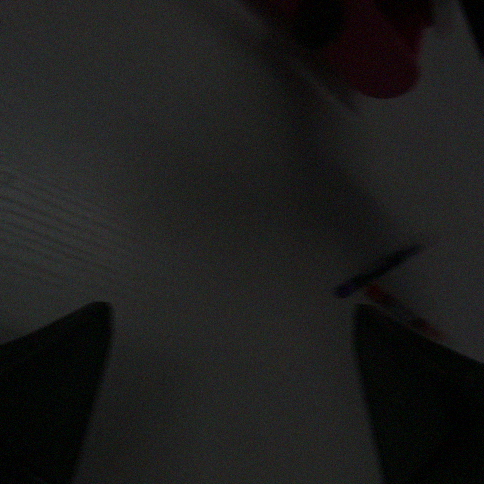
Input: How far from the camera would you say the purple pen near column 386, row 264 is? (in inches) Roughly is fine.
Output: 14 in.
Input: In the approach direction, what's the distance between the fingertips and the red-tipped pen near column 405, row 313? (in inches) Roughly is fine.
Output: 5 in.
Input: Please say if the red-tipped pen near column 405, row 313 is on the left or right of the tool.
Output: Right.
